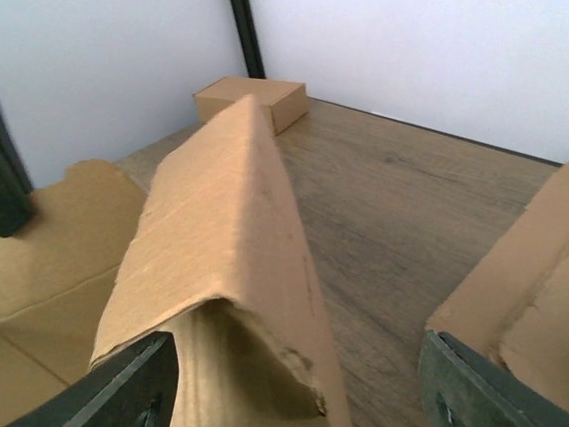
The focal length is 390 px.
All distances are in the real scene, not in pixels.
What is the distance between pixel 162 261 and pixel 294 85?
23.18 inches

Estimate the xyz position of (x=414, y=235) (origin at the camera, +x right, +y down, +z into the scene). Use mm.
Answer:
(135, 23, 399)

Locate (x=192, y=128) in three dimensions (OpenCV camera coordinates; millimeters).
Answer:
(-169, -157, 717)

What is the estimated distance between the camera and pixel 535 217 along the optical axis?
1.242 ft

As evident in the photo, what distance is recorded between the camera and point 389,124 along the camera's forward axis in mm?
593

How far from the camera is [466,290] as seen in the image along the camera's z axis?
1.085 ft

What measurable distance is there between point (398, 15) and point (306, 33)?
19.6 centimetres

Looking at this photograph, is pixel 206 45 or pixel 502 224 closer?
pixel 502 224

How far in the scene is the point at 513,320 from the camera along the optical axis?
0.959ft

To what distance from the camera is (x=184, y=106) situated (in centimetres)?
78.2

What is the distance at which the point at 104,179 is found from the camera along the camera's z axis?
0.160 m

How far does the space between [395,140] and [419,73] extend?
101mm

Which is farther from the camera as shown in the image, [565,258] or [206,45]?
[206,45]

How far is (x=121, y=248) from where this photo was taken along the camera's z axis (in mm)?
172

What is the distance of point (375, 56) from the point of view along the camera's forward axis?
0.591m

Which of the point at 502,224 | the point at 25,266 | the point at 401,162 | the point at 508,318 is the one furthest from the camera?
the point at 401,162

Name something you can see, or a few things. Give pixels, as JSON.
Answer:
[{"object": "paper box", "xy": [229, 275]}]

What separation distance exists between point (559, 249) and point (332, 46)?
0.468 meters
